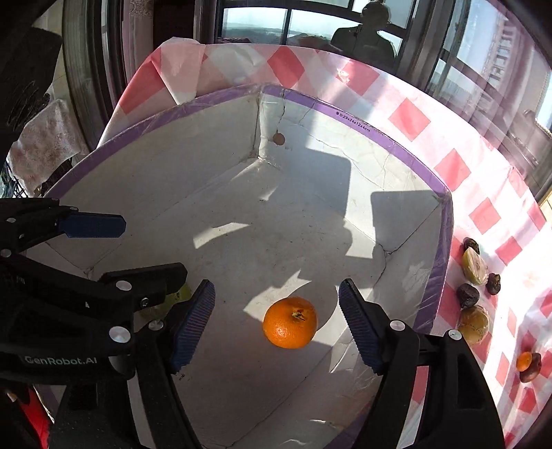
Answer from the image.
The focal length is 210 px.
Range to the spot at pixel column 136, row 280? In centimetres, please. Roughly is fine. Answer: About 8 centimetres from the camera.
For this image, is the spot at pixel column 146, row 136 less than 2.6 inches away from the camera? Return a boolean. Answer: False
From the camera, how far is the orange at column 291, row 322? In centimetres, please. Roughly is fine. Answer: Roughly 15 centimetres.
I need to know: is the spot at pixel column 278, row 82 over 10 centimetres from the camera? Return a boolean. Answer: True
